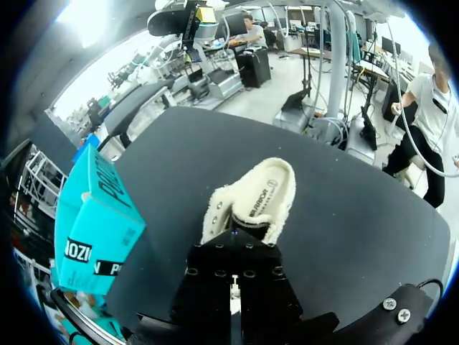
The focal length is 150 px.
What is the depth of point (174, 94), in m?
2.613
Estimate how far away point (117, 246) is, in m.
0.227
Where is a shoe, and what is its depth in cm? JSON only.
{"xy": [253, 198], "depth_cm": 23.0}
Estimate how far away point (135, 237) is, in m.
0.268
